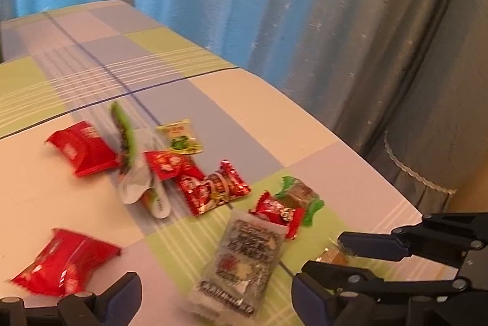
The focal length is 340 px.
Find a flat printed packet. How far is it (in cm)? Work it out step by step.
Position in the image: (240, 268)
Opposite edges: (211, 262), (267, 282)
Apparent size = sqrt((267 - 211)^2 + (282 - 262)^2) = 59 px
True size: about 3.7 cm
Distance from the camera = focal length * true size / apparent size = 340 * 3.7 / 59 = 21.3 cm
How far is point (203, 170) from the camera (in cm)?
28.8
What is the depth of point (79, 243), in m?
0.19
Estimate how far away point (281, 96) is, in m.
0.40
